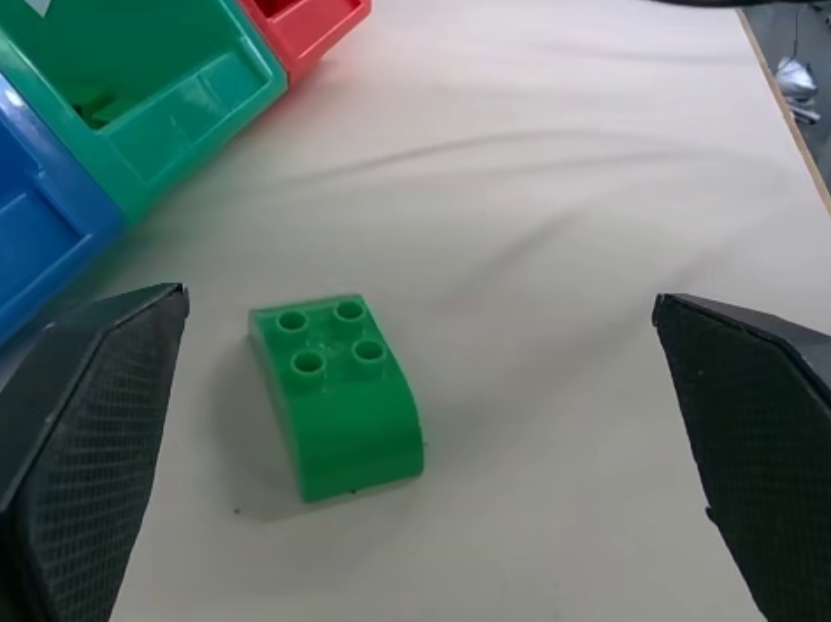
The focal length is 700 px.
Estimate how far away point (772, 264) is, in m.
0.238
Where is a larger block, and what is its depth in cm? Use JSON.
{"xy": [25, 220], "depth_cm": 16.2}
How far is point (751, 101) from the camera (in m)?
0.346
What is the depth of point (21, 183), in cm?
17.0
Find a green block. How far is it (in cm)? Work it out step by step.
Location: (345, 405)
Edge pixels: (278, 411), (401, 372)
Span in the image = √((401 - 278)² + (411 - 372)²) = 129 px
Physical span ≈ 2.9 cm
Depth = focal length · physical span / span in the image = 700 · 2.9 / 129 = 15.7 cm
